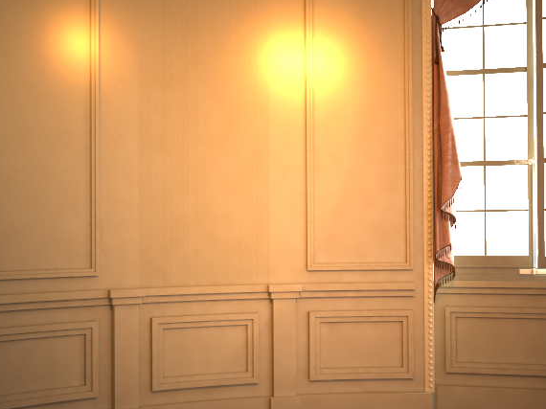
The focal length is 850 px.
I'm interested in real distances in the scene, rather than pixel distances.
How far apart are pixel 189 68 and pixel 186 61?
0.04 metres

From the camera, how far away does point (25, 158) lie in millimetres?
4825

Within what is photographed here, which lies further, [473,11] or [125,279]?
[473,11]

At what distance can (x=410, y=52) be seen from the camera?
5547mm

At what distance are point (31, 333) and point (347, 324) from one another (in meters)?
1.97

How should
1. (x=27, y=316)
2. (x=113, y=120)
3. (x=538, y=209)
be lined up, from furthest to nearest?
(x=538, y=209) > (x=113, y=120) > (x=27, y=316)

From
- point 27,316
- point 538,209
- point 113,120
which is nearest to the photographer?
point 27,316

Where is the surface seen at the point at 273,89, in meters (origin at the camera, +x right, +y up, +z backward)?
(0.00, 0.74, -5.49)

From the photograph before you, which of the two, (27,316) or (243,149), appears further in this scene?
(243,149)

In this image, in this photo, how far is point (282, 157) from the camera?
5487mm

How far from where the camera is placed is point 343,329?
18.1 feet

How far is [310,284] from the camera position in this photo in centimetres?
545

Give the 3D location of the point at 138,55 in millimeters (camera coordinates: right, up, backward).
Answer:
(-815, 907, -5211)

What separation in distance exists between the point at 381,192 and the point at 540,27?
149 cm

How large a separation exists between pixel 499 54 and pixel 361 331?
2.08m

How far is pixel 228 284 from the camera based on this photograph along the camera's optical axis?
5.38m

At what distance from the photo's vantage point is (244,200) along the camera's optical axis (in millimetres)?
5427

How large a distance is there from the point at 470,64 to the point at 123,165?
2.43 m

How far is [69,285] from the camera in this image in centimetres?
495

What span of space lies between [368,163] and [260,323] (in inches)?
49.4

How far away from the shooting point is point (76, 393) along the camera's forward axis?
4.93 meters

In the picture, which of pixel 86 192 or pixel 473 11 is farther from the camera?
pixel 473 11

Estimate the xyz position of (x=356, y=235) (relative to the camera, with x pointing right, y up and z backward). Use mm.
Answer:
(549, -201, -5535)
